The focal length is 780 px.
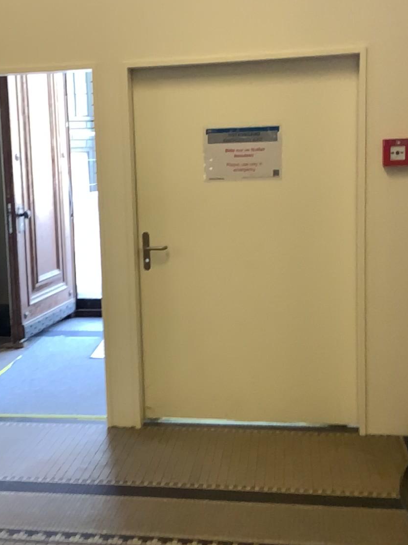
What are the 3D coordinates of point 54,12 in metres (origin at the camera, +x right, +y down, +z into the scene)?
(-0.80, -1.39, 4.09)

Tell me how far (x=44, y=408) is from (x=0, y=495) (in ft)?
4.25

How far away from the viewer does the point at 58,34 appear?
4.10 meters

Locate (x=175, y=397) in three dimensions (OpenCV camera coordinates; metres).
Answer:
(-0.16, 0.71, 4.46)

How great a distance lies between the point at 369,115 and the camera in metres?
3.98

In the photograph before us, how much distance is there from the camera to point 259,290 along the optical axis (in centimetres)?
431

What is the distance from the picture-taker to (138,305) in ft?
14.4

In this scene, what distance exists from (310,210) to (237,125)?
60 cm

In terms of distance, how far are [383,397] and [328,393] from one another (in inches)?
11.8

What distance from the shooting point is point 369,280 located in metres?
4.12

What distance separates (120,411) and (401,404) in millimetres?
1531

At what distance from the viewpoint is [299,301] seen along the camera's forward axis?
4293mm

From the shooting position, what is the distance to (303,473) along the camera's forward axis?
12.3 ft

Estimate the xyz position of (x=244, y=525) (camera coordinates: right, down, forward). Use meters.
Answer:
(0.17, 1.04, 3.24)

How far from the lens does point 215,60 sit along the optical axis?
4.02 meters

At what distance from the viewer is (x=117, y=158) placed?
4.17 m

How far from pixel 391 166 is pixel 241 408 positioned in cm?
156
